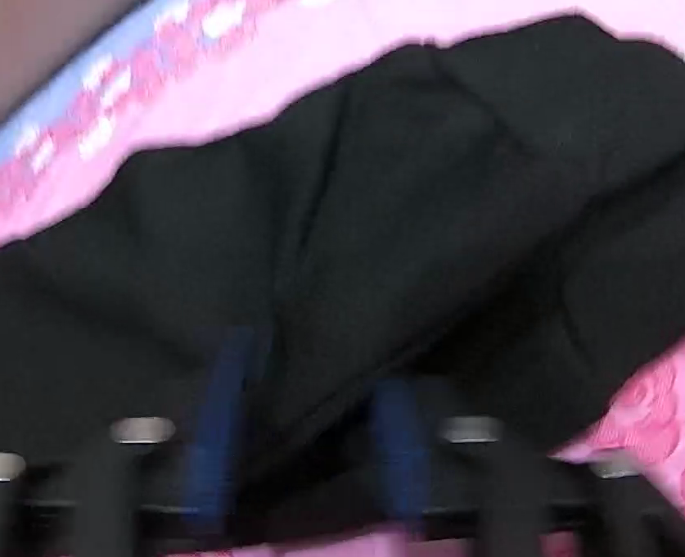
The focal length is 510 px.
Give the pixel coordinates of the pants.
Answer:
[353, 228]

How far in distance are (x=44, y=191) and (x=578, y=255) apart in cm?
35.2

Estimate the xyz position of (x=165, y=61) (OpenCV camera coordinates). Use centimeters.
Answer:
(-12.8, -15.5, 32.2)

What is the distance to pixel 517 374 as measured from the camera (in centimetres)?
13.0

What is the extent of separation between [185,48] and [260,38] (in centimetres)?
7.5

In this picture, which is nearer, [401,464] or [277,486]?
[401,464]

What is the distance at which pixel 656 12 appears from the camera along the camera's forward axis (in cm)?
15.6

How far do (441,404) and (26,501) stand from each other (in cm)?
7.8

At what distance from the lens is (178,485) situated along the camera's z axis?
0.073 m

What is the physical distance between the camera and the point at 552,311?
0.428 feet

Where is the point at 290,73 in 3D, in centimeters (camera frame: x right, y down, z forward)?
(-2.7, -10.8, 24.7)

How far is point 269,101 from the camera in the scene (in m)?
0.244

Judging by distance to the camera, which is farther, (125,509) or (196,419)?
(196,419)

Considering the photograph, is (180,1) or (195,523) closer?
(195,523)

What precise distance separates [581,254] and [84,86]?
1.392ft

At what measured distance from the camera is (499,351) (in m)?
0.133

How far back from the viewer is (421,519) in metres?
0.071

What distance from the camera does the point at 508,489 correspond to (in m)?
0.071
